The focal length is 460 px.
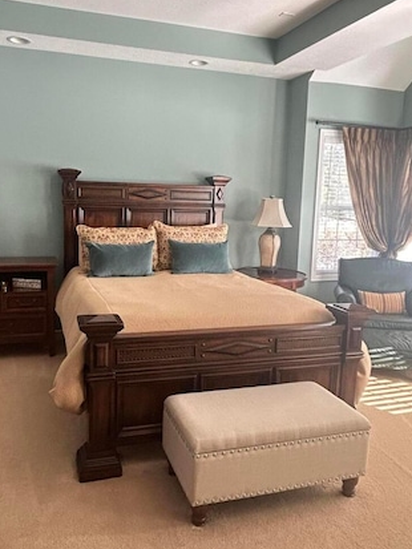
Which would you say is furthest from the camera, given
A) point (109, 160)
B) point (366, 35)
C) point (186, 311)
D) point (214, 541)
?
point (109, 160)

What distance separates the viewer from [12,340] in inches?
153

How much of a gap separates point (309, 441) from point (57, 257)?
121 inches

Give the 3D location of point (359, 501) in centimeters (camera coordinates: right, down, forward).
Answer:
(74, 110, 232)

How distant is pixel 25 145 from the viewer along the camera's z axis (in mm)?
4104

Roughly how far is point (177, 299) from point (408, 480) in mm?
1611

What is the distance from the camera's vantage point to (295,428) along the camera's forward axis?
213 cm

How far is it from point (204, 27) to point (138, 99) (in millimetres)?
880

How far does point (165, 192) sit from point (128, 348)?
7.92 feet

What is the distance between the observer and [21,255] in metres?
4.25

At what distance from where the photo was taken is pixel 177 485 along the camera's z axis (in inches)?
93.1

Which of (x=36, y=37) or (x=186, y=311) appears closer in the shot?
(x=186, y=311)

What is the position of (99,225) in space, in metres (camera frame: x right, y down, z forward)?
(-1.05, -0.48, 4.32)

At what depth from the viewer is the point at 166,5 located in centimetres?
363

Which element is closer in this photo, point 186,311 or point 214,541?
point 214,541

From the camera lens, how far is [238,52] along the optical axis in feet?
14.1

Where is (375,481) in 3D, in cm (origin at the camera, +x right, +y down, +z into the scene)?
(87, 108, 249)

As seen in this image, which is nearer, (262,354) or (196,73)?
(262,354)

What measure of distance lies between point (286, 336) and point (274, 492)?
2.76ft

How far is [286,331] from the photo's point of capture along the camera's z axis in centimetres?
270

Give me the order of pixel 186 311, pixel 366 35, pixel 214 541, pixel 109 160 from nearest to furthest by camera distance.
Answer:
pixel 214 541 < pixel 186 311 < pixel 366 35 < pixel 109 160

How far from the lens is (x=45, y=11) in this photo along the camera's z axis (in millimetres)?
3598

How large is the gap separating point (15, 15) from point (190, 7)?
1.42 m
